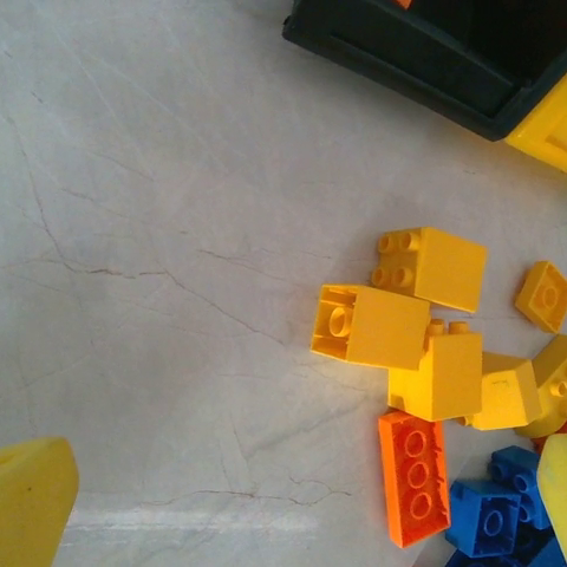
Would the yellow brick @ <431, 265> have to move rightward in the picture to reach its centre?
no
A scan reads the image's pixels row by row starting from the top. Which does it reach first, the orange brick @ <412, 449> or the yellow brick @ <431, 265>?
the yellow brick
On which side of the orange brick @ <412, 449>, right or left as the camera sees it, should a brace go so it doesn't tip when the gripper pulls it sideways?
left
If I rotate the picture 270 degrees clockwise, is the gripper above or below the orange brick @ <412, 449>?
below
